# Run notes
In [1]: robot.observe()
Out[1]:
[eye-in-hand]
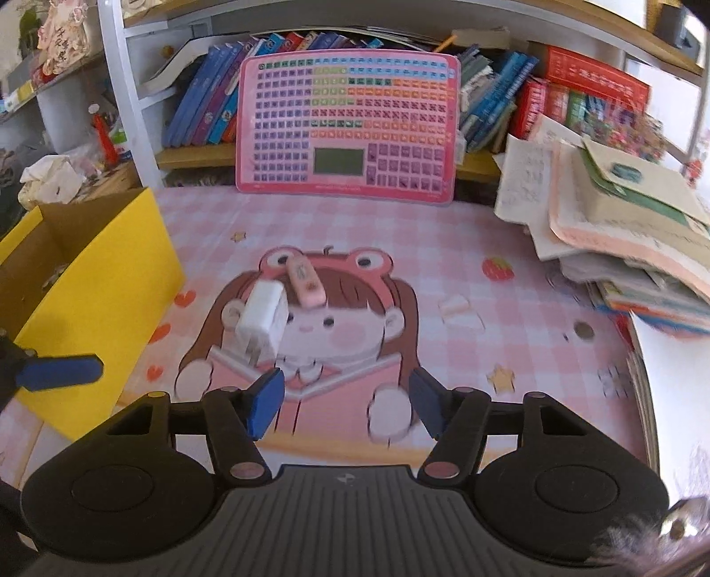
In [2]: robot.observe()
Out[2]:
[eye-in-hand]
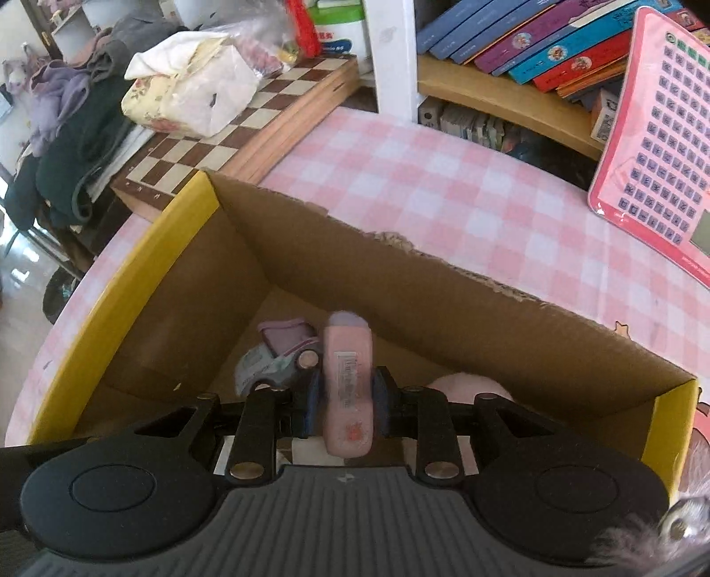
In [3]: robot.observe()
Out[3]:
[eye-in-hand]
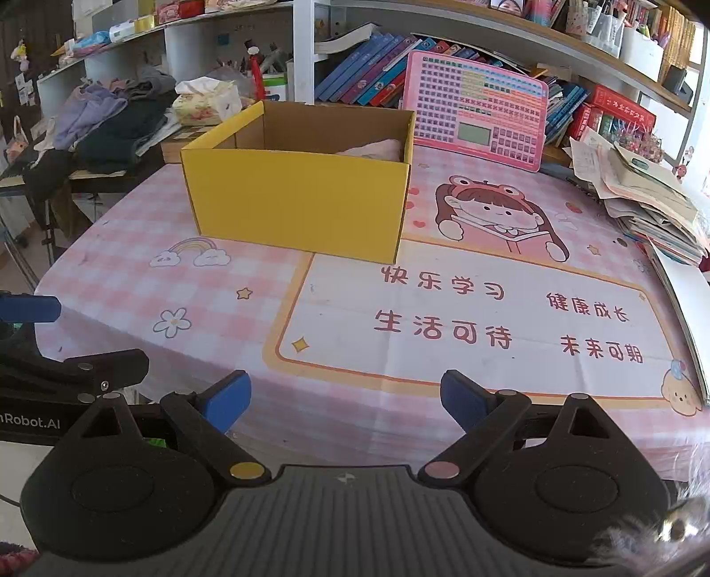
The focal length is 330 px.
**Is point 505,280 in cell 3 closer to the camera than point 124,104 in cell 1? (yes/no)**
Yes.

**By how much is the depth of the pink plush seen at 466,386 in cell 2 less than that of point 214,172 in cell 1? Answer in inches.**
16.9 in.

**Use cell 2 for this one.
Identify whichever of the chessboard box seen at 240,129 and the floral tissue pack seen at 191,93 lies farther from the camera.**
The chessboard box.

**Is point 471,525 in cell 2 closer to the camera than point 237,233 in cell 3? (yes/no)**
Yes.

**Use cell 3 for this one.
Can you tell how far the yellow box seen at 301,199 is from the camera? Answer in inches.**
12.5 in.

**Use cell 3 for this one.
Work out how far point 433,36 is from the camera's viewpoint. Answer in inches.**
21.6 in.

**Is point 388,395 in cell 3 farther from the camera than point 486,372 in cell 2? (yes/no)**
Yes.

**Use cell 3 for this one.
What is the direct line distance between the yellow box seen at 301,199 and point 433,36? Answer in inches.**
22.9 in.

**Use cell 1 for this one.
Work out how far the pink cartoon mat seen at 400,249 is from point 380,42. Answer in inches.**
12.1 in.

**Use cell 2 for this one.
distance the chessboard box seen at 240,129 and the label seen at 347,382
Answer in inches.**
10.2 in.

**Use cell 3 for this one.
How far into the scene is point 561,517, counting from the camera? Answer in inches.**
1.5 in.

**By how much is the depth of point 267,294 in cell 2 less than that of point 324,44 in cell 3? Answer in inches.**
12.8 in.

